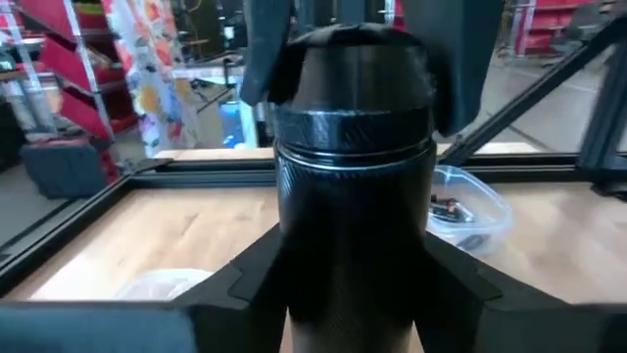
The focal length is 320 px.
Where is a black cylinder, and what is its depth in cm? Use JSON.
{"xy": [356, 146], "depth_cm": 6.6}
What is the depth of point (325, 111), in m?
0.065
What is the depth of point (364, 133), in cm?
6.5
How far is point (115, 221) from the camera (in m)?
0.454
